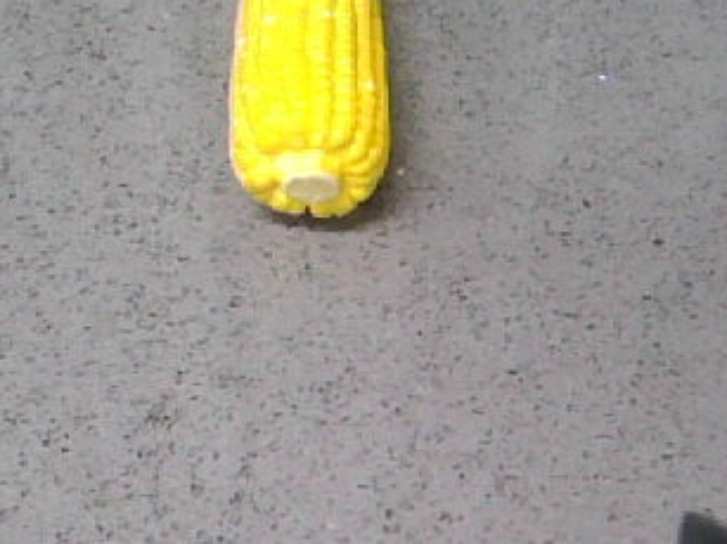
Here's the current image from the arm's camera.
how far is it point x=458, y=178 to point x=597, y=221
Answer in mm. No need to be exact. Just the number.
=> 49
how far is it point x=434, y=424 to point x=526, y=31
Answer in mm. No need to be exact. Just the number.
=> 183
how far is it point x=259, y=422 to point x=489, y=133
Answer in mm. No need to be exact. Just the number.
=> 142
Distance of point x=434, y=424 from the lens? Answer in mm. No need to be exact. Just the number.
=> 331
